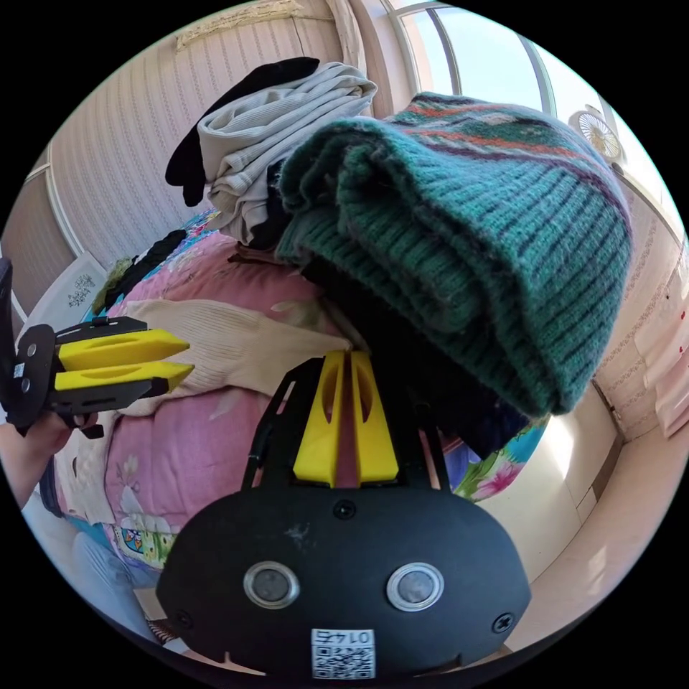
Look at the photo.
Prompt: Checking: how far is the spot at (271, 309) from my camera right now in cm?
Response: 27.8

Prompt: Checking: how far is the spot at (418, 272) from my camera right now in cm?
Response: 7.7

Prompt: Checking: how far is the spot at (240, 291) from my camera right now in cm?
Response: 32.6

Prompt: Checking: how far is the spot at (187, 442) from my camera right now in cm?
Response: 17.3

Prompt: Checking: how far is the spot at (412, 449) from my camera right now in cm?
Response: 6.5

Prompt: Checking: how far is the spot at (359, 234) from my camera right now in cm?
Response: 9.1

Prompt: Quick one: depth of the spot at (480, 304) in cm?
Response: 7.1

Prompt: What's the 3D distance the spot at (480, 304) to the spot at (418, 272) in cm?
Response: 3.0

